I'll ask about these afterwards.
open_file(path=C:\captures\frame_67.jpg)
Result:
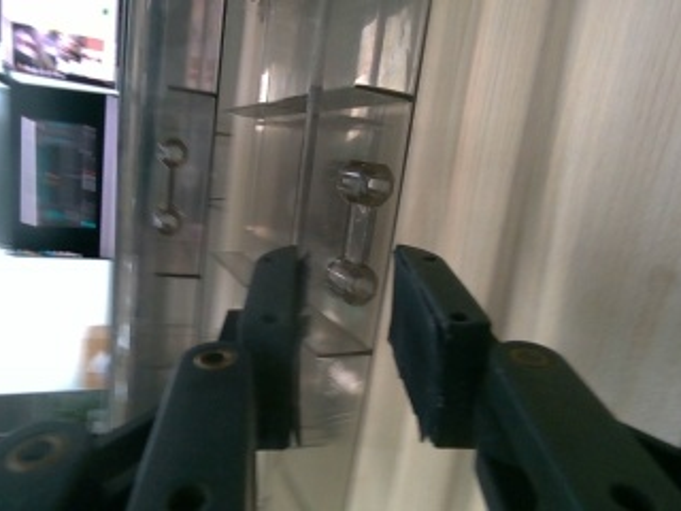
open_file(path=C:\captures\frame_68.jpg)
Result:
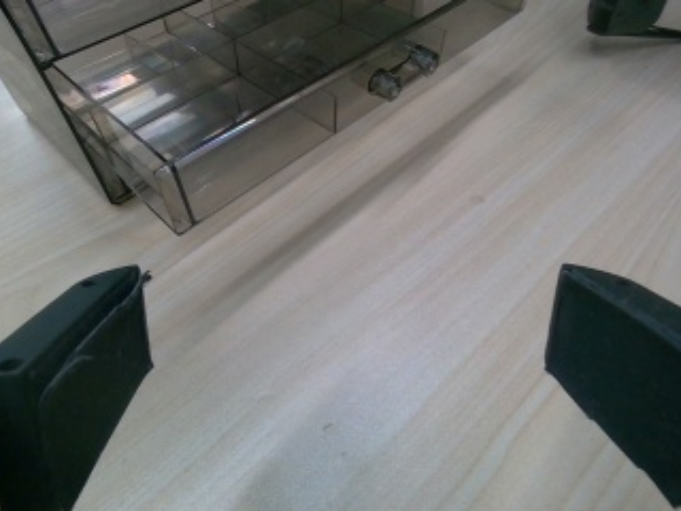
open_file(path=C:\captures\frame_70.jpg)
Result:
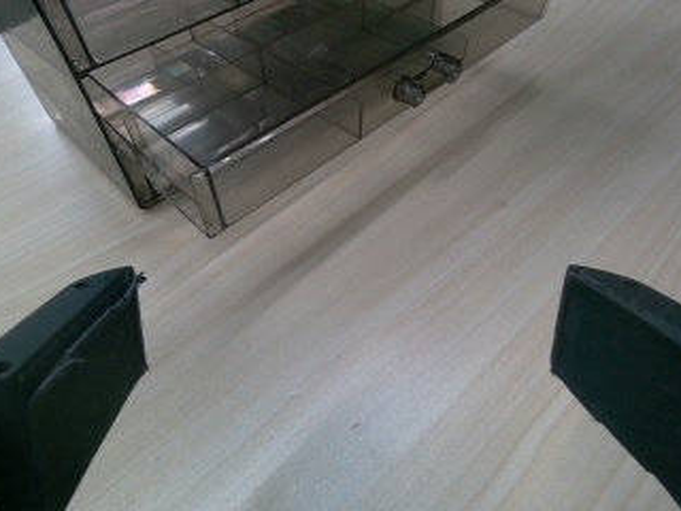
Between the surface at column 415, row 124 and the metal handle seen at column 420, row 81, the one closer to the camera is the metal handle seen at column 420, row 81.
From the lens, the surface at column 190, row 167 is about 15.0 centimetres away.
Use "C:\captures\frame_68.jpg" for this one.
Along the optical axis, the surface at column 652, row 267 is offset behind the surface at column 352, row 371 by 2.5 centimetres.
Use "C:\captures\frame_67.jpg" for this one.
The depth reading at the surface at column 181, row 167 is 17.1 centimetres.
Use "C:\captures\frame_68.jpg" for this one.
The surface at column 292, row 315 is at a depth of 17.6 centimetres.
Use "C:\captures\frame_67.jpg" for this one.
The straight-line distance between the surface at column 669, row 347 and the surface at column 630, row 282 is 1.5 centimetres.
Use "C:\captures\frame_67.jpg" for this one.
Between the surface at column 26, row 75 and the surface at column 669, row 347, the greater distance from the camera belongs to the surface at column 26, row 75.
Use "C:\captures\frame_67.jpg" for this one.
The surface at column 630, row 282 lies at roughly 10.4 centimetres from the camera.
